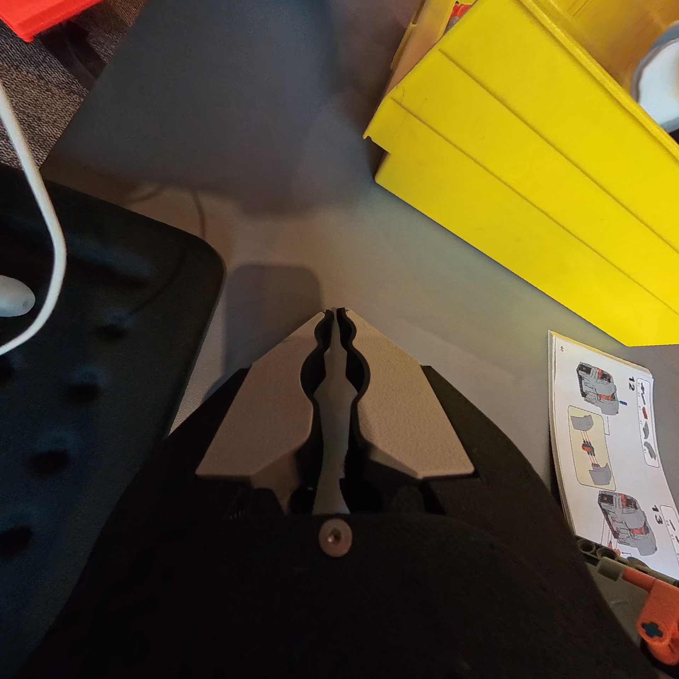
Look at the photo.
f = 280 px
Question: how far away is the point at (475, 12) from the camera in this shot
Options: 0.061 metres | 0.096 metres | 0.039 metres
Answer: 0.096 metres

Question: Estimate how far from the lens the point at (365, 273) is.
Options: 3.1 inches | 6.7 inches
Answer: 6.7 inches

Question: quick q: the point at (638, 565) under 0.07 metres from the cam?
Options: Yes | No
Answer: No

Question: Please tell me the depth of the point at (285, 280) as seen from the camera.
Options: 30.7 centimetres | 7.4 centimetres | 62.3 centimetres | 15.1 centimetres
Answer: 15.1 centimetres

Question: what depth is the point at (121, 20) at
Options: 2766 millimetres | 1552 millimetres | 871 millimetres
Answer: 871 millimetres

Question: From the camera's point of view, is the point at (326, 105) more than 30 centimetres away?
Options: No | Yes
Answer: No

